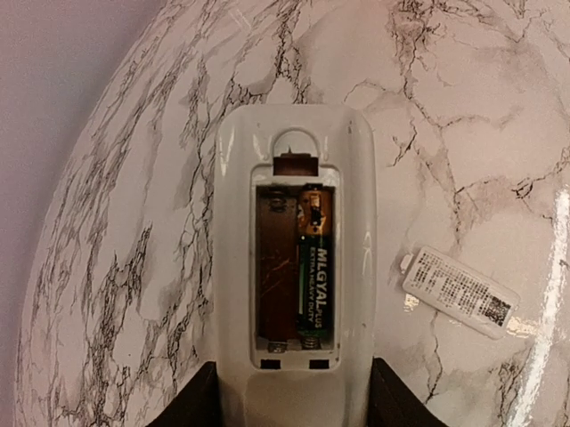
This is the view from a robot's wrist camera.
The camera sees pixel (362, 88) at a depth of 184 millimeters.
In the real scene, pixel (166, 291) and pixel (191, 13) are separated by 407 millimeters, point to point.
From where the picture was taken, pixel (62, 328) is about 268 millimeters away.
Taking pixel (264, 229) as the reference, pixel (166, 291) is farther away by 119 millimeters.
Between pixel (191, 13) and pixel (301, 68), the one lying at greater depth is pixel (191, 13).
